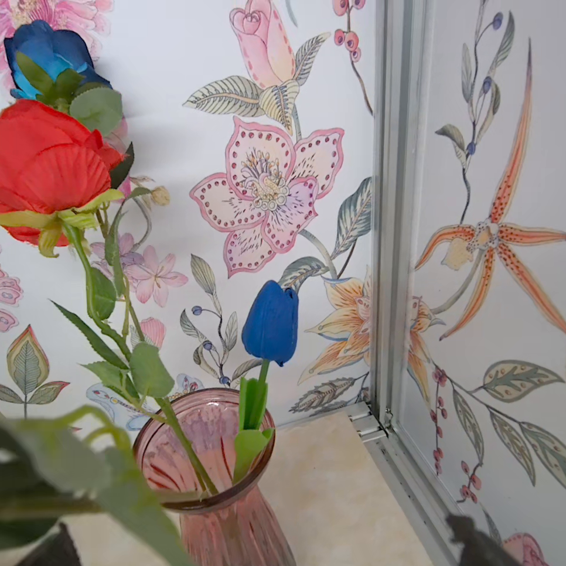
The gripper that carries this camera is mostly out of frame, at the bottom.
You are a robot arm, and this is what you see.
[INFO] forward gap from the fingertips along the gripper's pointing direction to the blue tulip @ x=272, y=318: 14 centimeters.
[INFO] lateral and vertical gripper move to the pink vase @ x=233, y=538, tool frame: Left: 2 centimeters and down: 16 centimeters.
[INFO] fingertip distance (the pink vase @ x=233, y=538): 20 centimeters.
